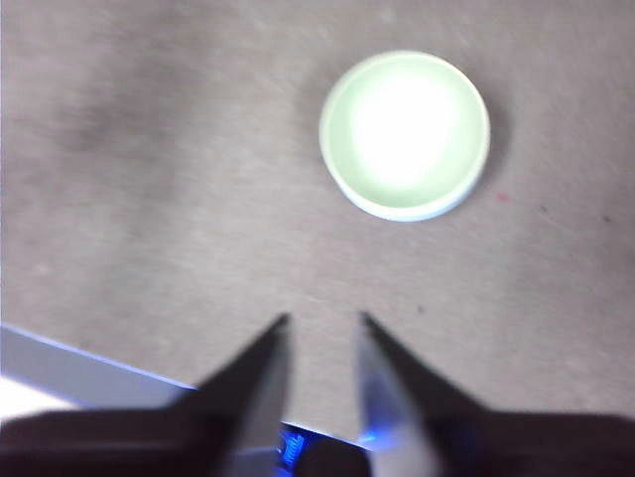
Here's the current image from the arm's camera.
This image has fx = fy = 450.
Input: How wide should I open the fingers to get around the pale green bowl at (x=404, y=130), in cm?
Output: 14 centimeters
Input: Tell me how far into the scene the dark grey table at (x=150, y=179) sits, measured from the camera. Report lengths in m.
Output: 0.50 meters
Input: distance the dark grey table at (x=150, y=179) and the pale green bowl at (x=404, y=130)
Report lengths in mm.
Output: 285 millimeters
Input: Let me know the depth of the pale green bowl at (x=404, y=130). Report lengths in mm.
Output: 454 millimeters
